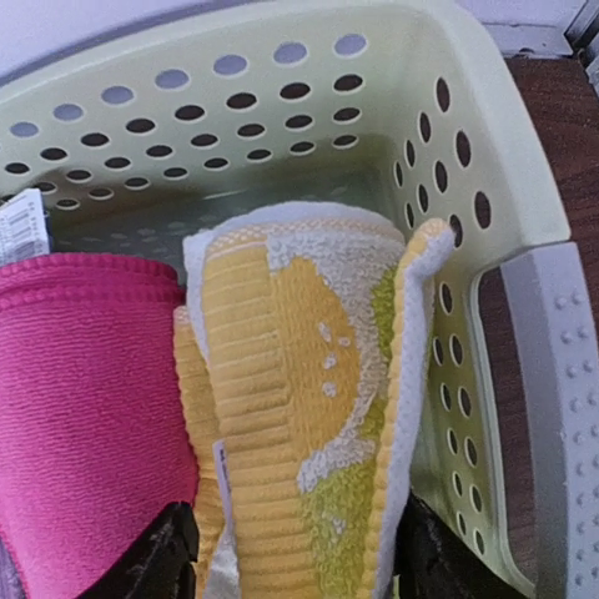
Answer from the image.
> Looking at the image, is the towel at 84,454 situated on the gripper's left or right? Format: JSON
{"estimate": "left"}
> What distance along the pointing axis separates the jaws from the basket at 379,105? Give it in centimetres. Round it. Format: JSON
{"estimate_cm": 7}
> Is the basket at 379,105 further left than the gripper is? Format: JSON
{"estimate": false}
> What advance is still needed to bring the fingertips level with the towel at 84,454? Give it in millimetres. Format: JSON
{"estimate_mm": 5}
